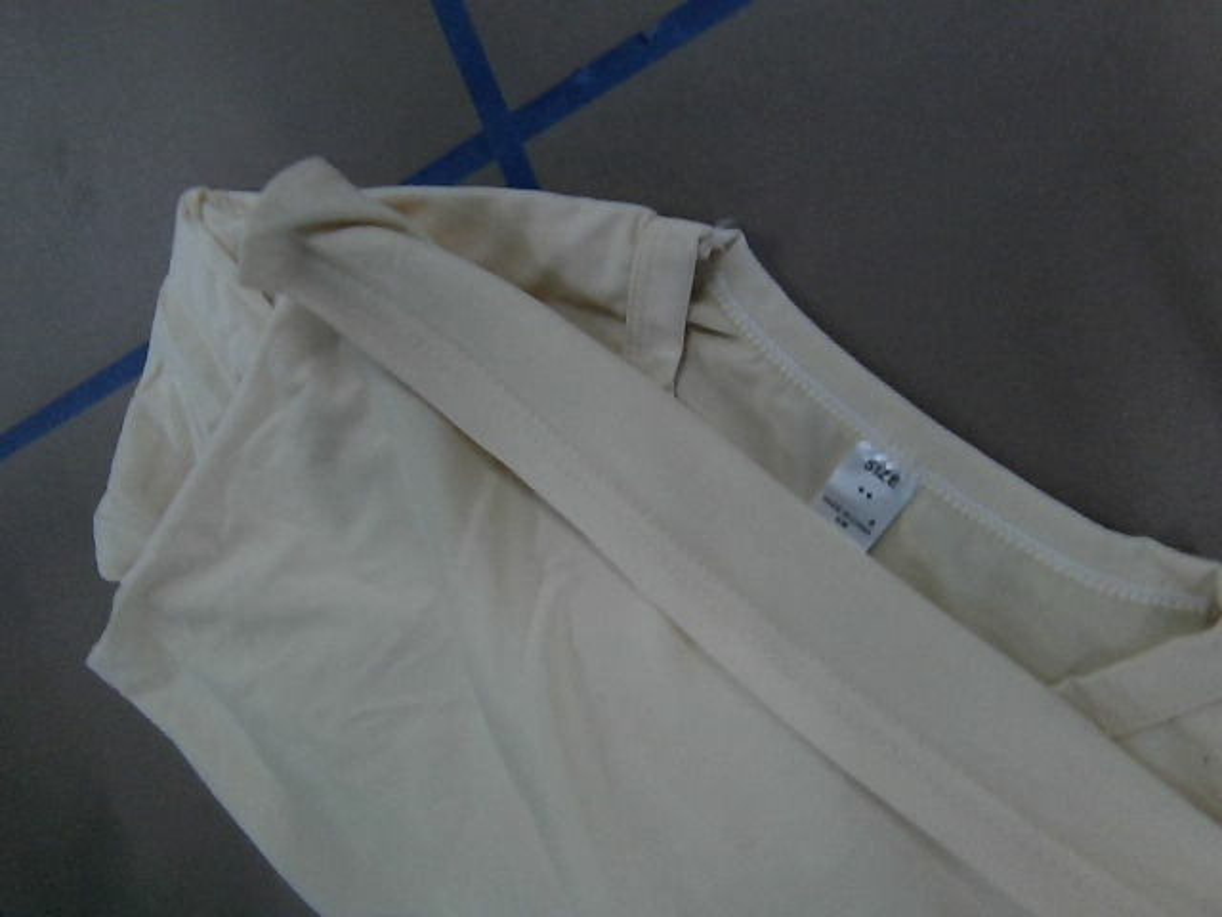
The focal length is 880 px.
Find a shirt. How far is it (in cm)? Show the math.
Pixel: (499, 610)
Opposite edges: (96, 536), (1127, 536)
Size in the image = 1127 - 96 = 1031 px
Actual size ~ 34.3 cm
Distance = focal length * actual size / size in the image = 880 * 34.3 / 1031 = 29.3 cm
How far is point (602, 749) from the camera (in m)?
0.28
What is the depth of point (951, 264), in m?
0.23
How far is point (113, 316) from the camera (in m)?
0.34
